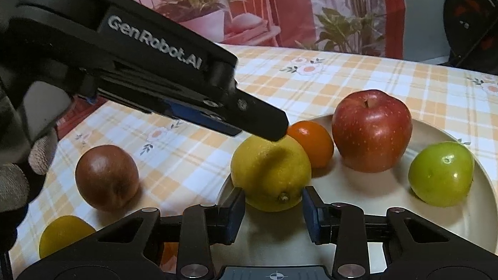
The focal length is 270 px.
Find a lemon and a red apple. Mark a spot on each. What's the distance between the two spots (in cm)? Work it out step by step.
Lemon: pixel (272, 173), depth ~ 15.4 cm
Red apple: pixel (372, 124), depth ~ 16.7 cm
Offset in the image plane ~ 7.1 cm
Depth offset = 16.7 - 15.4 = 1.3 cm
Straight-line distance = sqrt(offset in the image plane**2 + depth offset**2) = sqrt(7.1**2 + 1.3**2) = 7.2 cm
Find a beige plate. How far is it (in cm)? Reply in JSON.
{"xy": [270, 239], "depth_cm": 17.3}
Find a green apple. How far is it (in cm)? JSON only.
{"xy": [441, 171], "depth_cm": 14.1}
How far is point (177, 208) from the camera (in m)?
0.217
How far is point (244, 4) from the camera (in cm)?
64.8
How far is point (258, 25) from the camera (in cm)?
69.6
